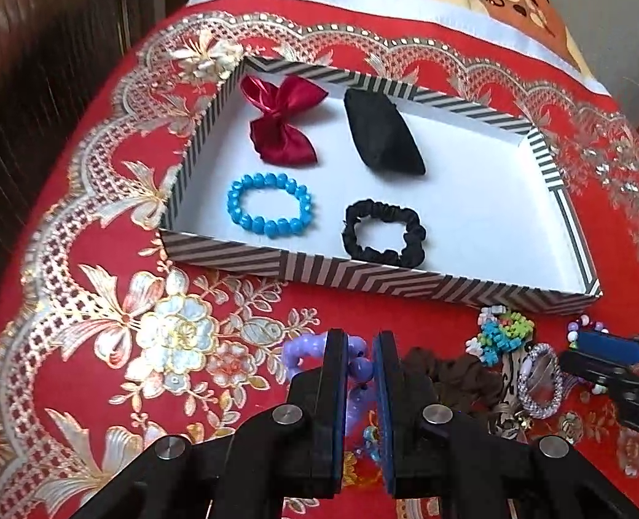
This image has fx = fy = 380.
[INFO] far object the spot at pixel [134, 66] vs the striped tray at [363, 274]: spot at pixel [134, 66]
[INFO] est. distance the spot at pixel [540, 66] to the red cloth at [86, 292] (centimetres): 64
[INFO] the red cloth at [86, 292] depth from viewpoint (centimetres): 23
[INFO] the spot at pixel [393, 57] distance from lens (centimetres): 41
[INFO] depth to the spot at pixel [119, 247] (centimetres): 25
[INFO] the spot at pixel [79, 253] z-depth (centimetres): 24
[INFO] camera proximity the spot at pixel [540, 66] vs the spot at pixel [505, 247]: spot at pixel [505, 247]
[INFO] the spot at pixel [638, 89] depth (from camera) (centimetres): 77
